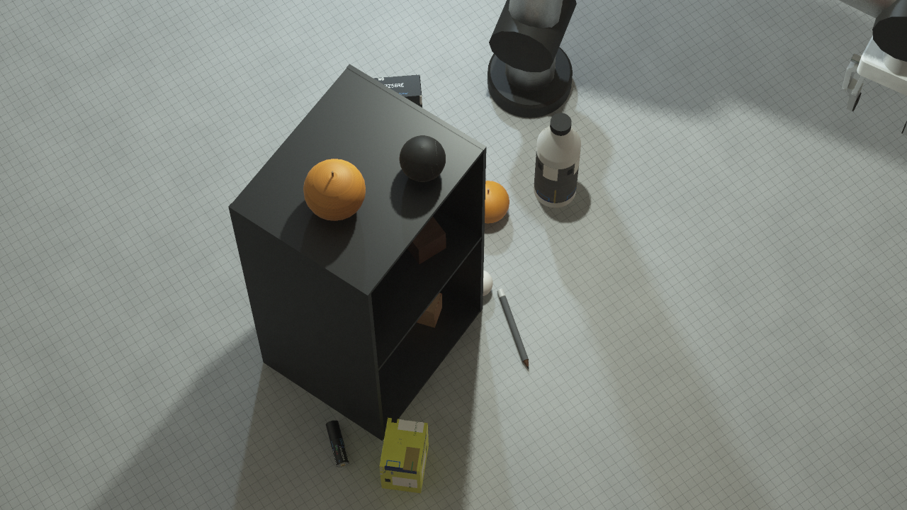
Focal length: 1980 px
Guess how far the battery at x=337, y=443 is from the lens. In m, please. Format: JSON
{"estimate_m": 2.8}
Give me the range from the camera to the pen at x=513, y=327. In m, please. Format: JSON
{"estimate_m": 2.8}
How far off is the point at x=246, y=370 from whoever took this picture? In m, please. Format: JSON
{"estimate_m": 2.8}
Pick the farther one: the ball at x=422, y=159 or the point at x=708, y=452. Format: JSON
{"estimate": "point at x=708, y=452"}
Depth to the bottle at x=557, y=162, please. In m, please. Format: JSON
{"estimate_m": 2.8}
